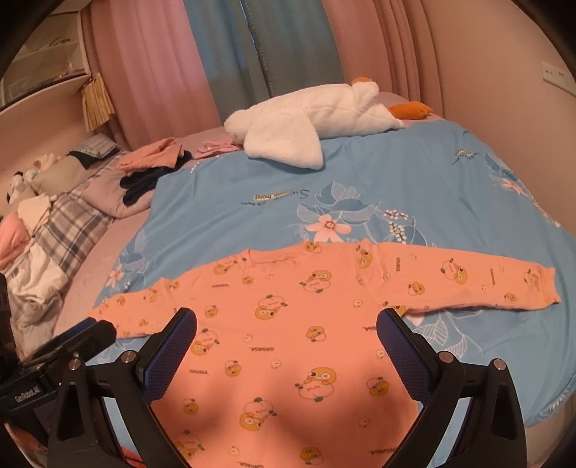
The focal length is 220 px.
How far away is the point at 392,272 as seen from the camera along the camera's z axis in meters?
0.303

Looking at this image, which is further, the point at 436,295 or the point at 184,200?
the point at 184,200

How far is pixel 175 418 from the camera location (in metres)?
0.205

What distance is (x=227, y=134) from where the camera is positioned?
963 mm

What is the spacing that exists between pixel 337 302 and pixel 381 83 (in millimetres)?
1360

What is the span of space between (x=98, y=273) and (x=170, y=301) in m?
0.437

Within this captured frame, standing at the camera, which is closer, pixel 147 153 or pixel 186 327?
pixel 186 327

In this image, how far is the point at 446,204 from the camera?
1.241 ft

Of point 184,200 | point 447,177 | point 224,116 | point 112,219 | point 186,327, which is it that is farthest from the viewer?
point 224,116

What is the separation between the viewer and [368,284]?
301 millimetres

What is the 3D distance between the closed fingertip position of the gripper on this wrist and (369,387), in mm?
168

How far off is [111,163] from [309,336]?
139.5 cm

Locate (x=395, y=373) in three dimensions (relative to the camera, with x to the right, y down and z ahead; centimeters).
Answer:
(12.4, 14.5, 20.3)

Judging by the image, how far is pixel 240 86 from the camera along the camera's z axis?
107.9 cm

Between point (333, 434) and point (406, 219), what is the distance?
0.368 m

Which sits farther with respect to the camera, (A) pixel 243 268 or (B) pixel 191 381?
(A) pixel 243 268

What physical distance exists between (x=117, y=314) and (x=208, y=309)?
25.8 centimetres

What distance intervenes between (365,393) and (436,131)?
737 mm

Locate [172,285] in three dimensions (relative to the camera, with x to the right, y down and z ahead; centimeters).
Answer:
(-23.1, 7.6, 40.4)

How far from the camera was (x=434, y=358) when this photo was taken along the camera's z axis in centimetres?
6.4

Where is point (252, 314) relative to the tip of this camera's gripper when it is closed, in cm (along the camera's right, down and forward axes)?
(-5.3, 6.4, 18.9)

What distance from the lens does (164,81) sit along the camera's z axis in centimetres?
100.1

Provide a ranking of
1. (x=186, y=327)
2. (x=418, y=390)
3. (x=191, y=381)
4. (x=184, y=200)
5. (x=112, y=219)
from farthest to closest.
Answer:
(x=112, y=219) > (x=184, y=200) > (x=191, y=381) > (x=186, y=327) > (x=418, y=390)

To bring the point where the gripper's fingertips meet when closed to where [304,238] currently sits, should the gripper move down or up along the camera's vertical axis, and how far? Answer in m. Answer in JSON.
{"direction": "up", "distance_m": 0.053}

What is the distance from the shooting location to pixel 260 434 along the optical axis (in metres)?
0.186

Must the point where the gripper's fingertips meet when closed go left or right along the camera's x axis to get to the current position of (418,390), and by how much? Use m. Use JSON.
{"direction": "right", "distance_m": 0.050}

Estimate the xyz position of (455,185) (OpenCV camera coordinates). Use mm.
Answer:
(401, -148, 405)
